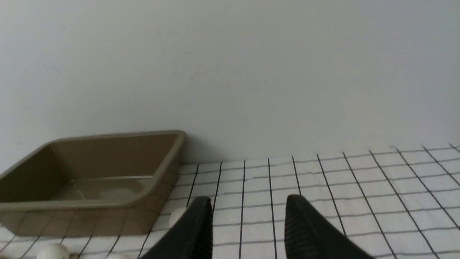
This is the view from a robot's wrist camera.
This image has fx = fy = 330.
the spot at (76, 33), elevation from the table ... 11.1 inches
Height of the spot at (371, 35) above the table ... 8.5 inches
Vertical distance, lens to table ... 13.1 inches
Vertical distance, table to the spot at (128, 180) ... 0.0 inches
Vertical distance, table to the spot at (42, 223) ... 1.4 inches
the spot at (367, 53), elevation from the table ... 7.4 inches
